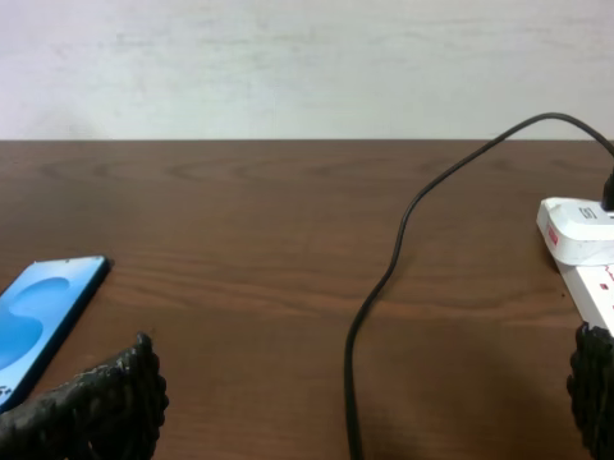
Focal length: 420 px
Looking at this photo, what's the depth of the phone? Give it in millimeters. Roughly is fine. Leave out the unit.
295
How far is the phone displaced sideways from the gripper fingers? Give it in millimeters. Roughly is fine.
left by 254
